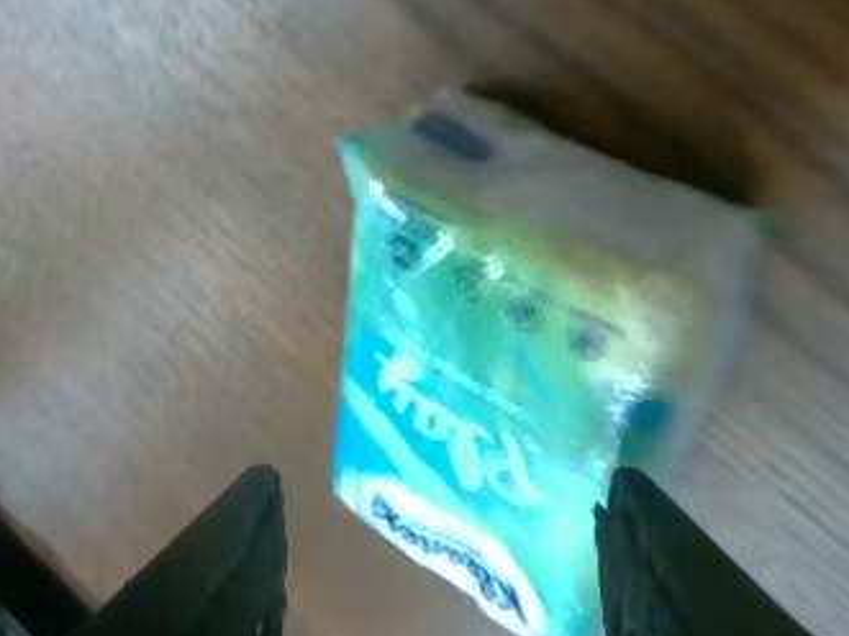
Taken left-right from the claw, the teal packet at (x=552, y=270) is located 12 mm to the right.
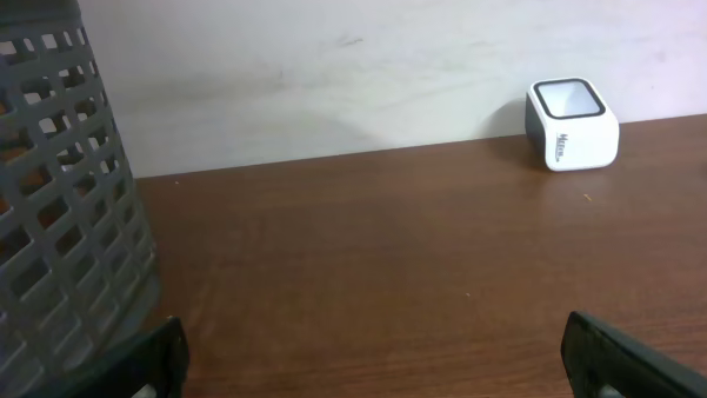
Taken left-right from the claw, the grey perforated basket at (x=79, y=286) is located 209 mm to the left.
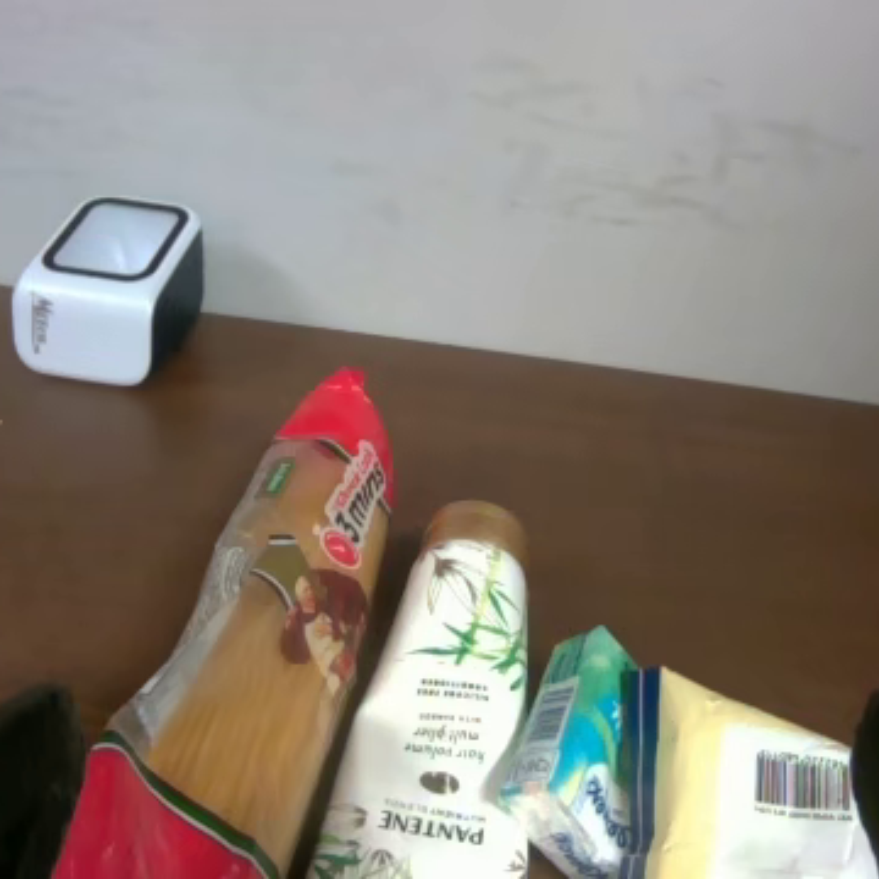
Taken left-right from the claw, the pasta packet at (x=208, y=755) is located 71 mm to the left.
